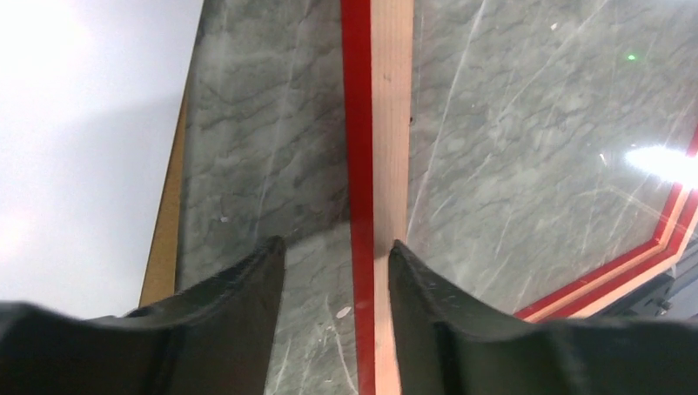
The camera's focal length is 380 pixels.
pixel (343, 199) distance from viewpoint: 0.160 m
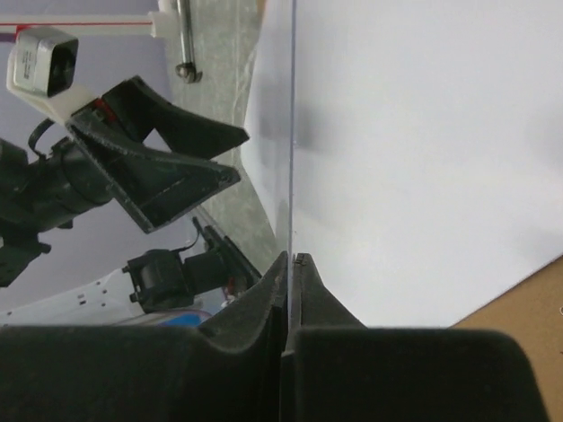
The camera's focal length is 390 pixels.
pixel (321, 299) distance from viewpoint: 0.094 m
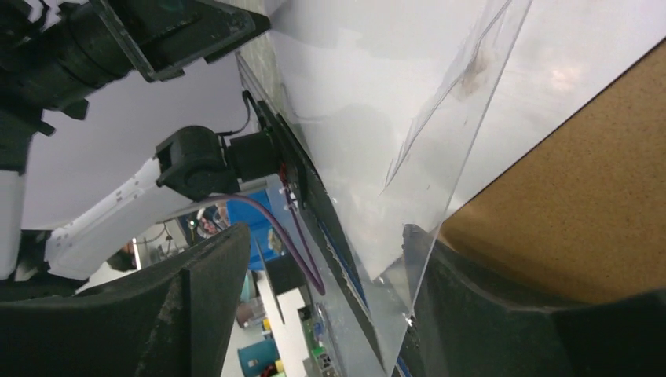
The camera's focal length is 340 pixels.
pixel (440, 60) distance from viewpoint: 0.124 m
